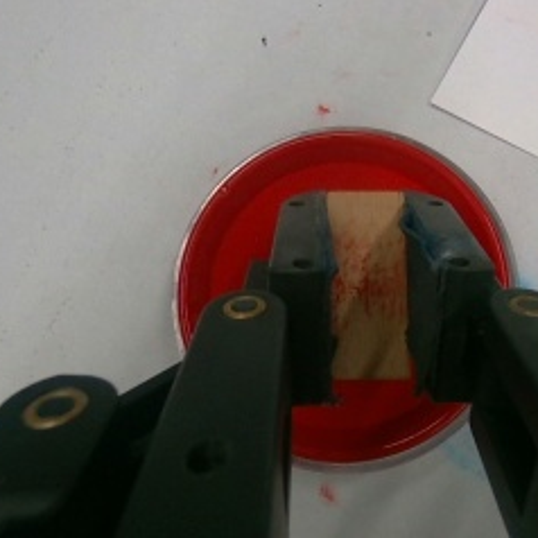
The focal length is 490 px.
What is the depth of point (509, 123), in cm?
13.0
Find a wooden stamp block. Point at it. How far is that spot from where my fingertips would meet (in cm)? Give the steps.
Where the fingertips would meet: at (358, 245), depth ~ 10.8 cm
Wooden stamp block: at (369, 283), depth ~ 10.3 cm
Forward = object depth - fingertip depth = 10.3 - 10.8 = -0.5 cm
Right of the fingertips ~ 0.2 cm
Down from the fingertips ~ 0.8 cm
Distance = sqrt(forward**2 + right**2 + down**2) = sqrt((-0.5)**2 + 0.2**2 + 0.8**2) = 1.0 cm
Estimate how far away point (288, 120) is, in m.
0.135
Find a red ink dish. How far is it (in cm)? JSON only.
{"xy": [231, 233], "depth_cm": 11.8}
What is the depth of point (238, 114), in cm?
13.7
